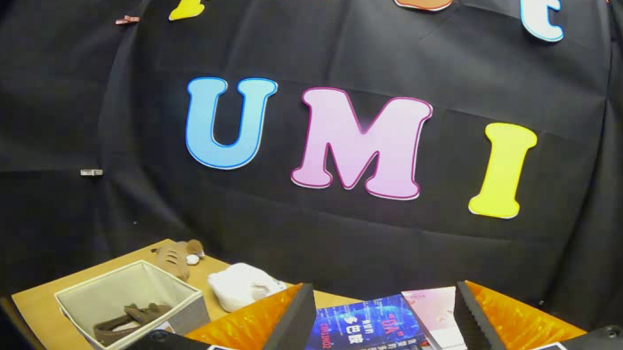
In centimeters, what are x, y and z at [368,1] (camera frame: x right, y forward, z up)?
(13.1, 70.7, 58.8)

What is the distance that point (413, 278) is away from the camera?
0.789 meters

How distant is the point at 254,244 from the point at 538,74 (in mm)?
1062

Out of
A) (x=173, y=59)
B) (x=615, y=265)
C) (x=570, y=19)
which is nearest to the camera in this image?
(x=615, y=265)

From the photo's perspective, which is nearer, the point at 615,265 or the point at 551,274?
the point at 615,265

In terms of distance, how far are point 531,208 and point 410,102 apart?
0.519 metres

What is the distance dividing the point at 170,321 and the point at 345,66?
2.597 ft

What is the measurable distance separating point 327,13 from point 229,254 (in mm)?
931

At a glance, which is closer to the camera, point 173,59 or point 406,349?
point 406,349

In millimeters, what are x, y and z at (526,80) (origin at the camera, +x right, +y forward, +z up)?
(589, 619, 318)

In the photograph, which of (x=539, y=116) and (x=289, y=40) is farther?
(x=289, y=40)

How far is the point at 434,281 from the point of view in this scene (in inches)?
30.57

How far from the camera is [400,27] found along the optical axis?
27.43 inches

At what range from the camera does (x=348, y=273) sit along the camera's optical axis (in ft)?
2.735

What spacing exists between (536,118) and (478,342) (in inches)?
32.71

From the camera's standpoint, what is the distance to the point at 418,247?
0.774 m

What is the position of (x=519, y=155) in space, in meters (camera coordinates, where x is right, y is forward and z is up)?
(0.574, 0.664, 0.064)

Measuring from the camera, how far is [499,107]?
658 mm

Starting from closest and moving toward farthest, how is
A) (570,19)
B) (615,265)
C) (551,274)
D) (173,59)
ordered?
(615,265) < (570,19) < (551,274) < (173,59)

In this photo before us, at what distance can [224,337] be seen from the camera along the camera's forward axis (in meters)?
0.095

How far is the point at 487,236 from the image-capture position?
727mm

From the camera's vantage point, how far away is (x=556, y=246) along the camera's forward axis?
67.4 cm

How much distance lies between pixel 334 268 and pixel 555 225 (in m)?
0.725
